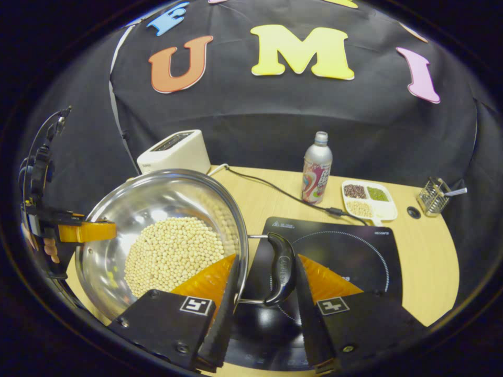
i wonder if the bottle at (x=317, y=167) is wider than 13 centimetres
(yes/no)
No.
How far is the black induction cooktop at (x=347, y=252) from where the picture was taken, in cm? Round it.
25
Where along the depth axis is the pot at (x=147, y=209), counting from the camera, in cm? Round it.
21
